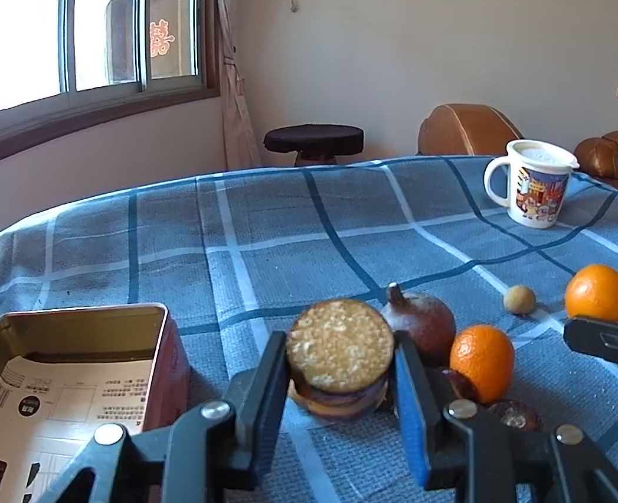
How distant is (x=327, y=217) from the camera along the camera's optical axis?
1.300 ft

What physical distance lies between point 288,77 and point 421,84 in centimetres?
91.9

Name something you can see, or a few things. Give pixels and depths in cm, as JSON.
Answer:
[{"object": "checked worktop", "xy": [289, 247], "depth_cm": 35.8}, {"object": "open tin box", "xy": [53, 377], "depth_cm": 20.1}]

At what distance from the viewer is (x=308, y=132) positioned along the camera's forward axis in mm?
2063

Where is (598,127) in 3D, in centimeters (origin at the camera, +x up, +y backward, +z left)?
(93.1, -192.0, -211.9)

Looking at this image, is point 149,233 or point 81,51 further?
point 81,51

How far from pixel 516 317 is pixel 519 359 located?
51 mm

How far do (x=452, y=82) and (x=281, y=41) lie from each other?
120.7cm

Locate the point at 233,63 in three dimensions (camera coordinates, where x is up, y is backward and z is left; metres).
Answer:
(1.229, -2.119, 0.518)

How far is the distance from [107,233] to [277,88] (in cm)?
231.7

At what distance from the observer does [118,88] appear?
136.9cm

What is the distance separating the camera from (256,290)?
0.294m

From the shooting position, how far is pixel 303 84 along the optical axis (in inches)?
91.56

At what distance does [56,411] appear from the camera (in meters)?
0.176

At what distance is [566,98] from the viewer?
190.7 cm

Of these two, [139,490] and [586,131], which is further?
[586,131]

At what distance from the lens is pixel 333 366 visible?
104 millimetres

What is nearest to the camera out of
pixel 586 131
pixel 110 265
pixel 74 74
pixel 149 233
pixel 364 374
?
pixel 364 374
